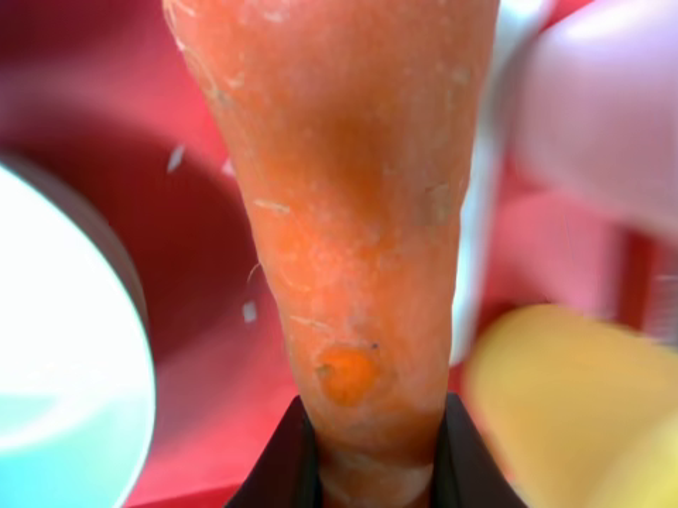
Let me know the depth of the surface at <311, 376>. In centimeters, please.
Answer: 6.9 cm.
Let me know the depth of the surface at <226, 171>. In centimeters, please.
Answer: 13.9 cm.
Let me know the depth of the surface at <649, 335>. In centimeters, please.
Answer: 17.2 cm.
